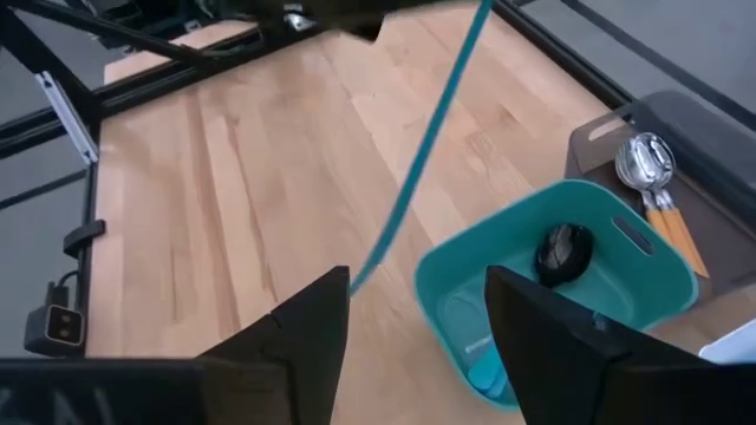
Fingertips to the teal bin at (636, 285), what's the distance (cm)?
~34.1 cm
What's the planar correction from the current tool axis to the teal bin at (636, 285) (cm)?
right: 23.0 cm and down: 13.1 cm
